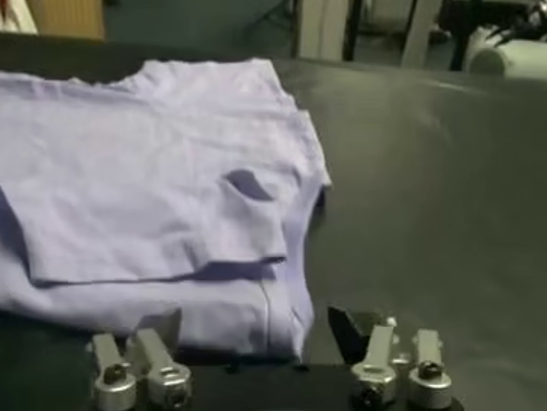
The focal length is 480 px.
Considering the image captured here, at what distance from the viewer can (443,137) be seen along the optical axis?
1.486 feet

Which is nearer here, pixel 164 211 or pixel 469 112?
pixel 164 211

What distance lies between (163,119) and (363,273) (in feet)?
0.773

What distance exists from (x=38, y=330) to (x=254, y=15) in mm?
3720

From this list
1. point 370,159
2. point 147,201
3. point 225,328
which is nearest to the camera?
point 225,328

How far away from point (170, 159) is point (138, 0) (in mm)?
3959

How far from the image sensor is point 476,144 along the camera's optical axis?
44.7cm

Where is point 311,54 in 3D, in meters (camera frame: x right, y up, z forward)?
(0.098, 0.402, 1.284)

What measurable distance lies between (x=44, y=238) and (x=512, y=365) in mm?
262

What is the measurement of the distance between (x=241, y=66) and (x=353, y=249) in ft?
1.019

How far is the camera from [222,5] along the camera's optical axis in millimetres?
3824

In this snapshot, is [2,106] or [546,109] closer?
[2,106]

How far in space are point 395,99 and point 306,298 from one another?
31.8 cm

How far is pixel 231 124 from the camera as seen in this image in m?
0.433

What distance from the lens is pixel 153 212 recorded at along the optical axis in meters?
0.306

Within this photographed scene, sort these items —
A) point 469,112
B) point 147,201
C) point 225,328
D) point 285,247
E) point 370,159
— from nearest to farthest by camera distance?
point 225,328 < point 285,247 < point 147,201 < point 370,159 < point 469,112

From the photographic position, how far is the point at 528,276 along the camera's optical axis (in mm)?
310

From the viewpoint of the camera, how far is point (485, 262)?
31.9 cm

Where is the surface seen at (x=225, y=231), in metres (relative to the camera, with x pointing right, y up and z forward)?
(-0.030, -0.016, 0.289)

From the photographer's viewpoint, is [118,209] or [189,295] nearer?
[189,295]

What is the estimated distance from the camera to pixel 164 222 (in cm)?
29.6

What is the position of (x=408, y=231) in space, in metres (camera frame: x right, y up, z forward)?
(0.092, -0.018, 0.338)

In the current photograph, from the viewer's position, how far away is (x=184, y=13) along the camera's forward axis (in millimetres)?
3585
